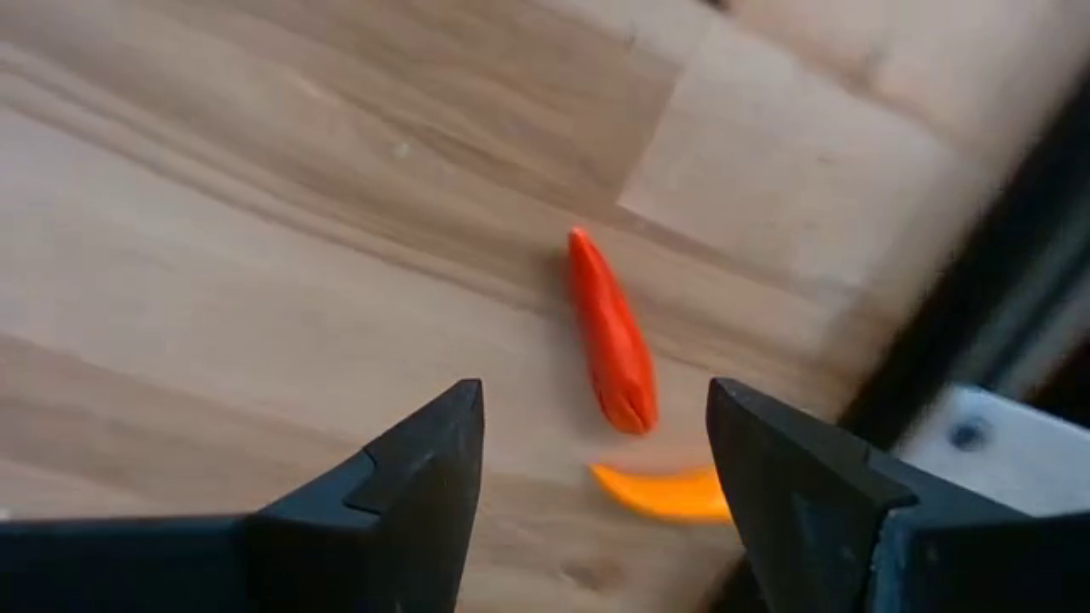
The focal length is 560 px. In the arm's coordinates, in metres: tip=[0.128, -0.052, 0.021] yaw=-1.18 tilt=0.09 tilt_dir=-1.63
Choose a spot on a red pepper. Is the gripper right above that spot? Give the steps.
Red pepper: at (608, 355)
Where the gripper would land: (587, 327)
Error right in the image: about 0.005 m
Error up in the image: about -0.008 m
Image right, in the arm's axes = (cos(yaw), sin(yaw)) = (cos(-1.18), sin(-1.18)) = (0.381, -0.925)
Image up, in the arm's axes = (-sin(yaw), cos(yaw)) = (0.925, 0.381)
Move = error right * image right + error up * image up = 0.005 * (0.381, -0.925) + (-0.008) * (0.925, 0.381) = (-0.005, -0.008) m
New position = tip + move = (0.128, -0.052) + (-0.005, -0.008) = (0.123, -0.060) m
Distance to move = sqrt((-0.005)^2 + (-0.008)^2) = 0.009 m
Lined up (within 0.02 m)? 0.009 < 0.02, so yes
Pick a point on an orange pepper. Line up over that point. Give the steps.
Orange pepper: at (663, 494)
Where the gripper would land: (587, 327)
Error right in the image: about 0.024 m
Error up in the image: about -0.055 m
Image right, in the arm's axes = (cos(yaw), sin(yaw)) = (cos(-1.18), sin(-1.18)) = (0.381, -0.925)
Image up, in the arm's axes = (-sin(yaw), cos(yaw)) = (0.925, 0.381)
Move = error right * image right + error up * image up = 0.024 * (0.381, -0.925) + (-0.055) * (0.925, 0.381) = (-0.042, -0.043) m
New position = tip + move = (0.128, -0.052) + (-0.042, -0.043) = (0.086, -0.095) m
Distance to move = sqrt((-0.042)^2 + (-0.043)^2) = 0.060 m
Lined up before moving (within 0.02 m)? 0.060 >= 0.02, so no
